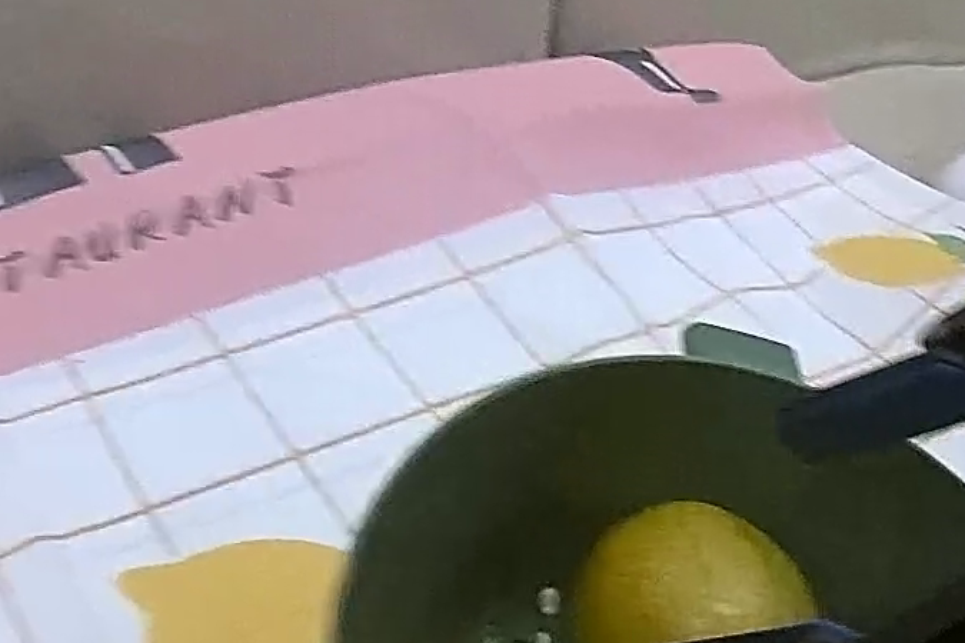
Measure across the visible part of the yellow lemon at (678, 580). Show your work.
Actual size ≈ 5.5 cm
Edge pixels: (572, 618), (778, 546)
Size in pixels = sqrt((778 - 572)^2 + (618 - 546)^2) = 218 px
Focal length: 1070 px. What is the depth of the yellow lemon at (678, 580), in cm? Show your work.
Depth = focal length * actual size / size in pixels = 1070 * 5.5 / 218 = 27.0 cm
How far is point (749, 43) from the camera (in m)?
0.563
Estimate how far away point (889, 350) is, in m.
0.412
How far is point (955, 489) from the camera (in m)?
0.258
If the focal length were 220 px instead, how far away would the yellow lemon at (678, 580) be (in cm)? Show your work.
Depth = focal length * actual size / size in pixels = 220 * 5.5 / 218 = 5.6 cm
